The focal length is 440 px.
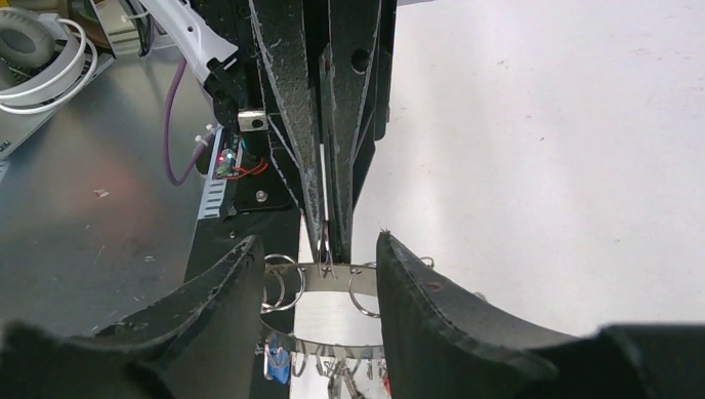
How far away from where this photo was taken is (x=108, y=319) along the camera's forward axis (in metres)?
0.454

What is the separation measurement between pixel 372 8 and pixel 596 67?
1.604ft

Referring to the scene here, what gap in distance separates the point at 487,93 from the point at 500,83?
2.4 cm

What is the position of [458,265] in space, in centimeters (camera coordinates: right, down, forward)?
(10.1, 6.3, 43.4)

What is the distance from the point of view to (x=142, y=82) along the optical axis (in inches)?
26.53

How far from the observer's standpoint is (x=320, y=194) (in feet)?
0.558

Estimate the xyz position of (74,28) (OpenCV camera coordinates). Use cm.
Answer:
(-45.2, -27.8, 68.1)

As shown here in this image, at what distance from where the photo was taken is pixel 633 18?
1.921 feet

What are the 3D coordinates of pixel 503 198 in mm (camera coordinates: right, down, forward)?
(155, -1, 467)

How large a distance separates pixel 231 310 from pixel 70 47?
735mm

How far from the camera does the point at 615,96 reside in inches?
20.41

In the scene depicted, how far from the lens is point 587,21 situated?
59.6cm

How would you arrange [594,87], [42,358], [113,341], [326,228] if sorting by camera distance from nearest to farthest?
[42,358] → [113,341] → [326,228] → [594,87]

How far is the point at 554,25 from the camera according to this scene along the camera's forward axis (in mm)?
603

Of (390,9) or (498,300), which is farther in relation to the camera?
(498,300)

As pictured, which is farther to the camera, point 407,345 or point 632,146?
point 632,146

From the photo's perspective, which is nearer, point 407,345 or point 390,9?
point 407,345

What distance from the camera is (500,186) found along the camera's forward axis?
1.560ft

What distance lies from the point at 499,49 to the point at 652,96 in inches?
7.16

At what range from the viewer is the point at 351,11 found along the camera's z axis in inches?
6.45

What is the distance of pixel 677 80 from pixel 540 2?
0.209m

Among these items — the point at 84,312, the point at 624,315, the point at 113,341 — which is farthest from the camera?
the point at 84,312

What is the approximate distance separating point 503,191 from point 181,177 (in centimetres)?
38.0
